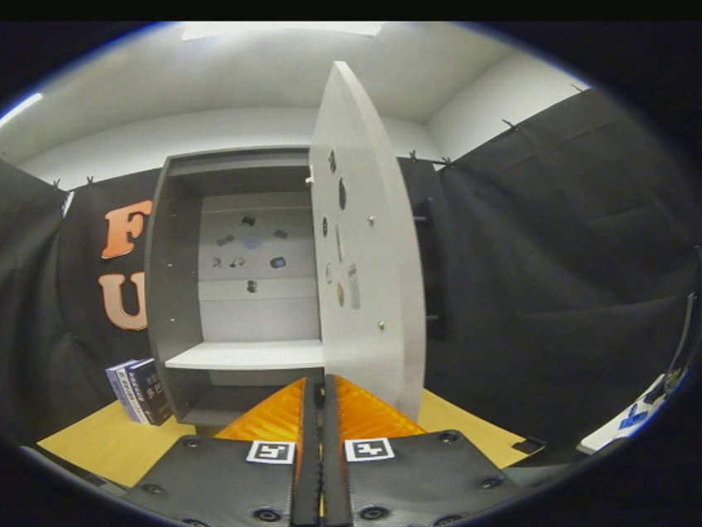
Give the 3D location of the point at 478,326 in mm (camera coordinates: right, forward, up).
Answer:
(618, 1163, -323)

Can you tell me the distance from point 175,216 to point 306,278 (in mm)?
443

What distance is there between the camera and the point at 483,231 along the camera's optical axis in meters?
1.224

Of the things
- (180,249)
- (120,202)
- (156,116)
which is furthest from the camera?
(156,116)

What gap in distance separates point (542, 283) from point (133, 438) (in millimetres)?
1584

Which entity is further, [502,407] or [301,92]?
[301,92]

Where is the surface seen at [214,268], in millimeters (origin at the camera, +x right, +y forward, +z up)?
(-423, 774, -13)

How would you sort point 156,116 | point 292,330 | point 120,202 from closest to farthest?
point 292,330 < point 120,202 < point 156,116

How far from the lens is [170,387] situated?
45.5 centimetres

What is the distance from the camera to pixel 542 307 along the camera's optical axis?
91.4cm

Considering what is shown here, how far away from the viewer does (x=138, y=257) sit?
3.054 feet

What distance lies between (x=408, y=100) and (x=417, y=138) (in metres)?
0.411

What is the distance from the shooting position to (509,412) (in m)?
0.887

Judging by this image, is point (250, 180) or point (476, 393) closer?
point (250, 180)

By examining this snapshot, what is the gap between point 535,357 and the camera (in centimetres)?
88.3

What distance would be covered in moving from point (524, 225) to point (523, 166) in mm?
336

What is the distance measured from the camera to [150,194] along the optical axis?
41.78 inches

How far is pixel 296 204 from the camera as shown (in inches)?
34.70

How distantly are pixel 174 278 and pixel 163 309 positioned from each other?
0.364 ft

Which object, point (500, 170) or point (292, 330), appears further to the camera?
point (500, 170)

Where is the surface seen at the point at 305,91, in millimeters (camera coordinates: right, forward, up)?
(-285, 1648, 1521)

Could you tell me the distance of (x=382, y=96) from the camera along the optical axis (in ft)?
6.091

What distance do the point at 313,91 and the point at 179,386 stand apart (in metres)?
2.202
